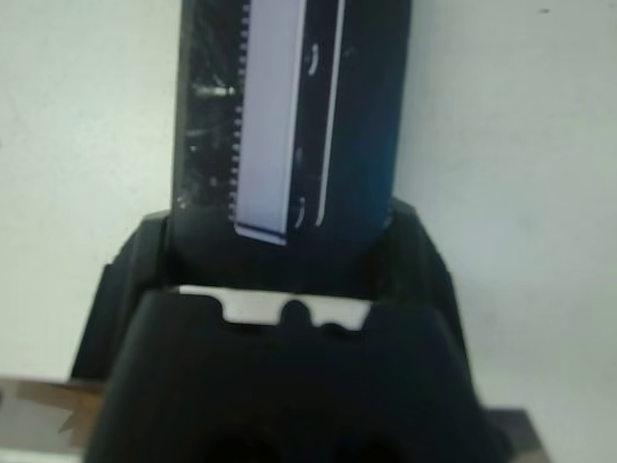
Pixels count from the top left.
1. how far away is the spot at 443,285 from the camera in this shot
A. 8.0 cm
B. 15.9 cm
A.
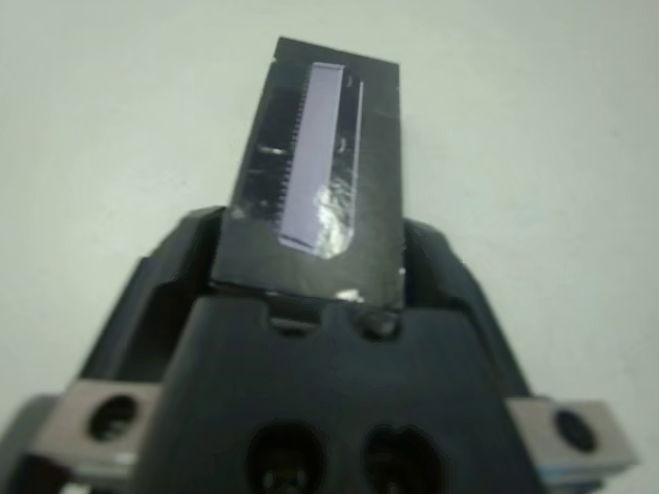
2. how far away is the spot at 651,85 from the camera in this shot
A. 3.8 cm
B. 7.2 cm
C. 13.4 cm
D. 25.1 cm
D.
